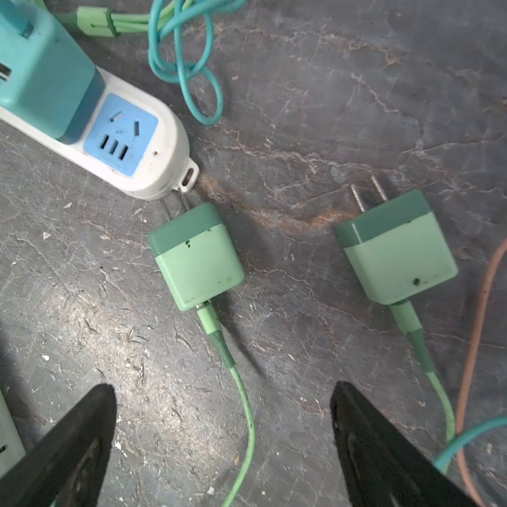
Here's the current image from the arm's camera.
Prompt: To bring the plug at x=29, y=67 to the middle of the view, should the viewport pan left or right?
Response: left

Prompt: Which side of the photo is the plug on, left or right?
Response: left

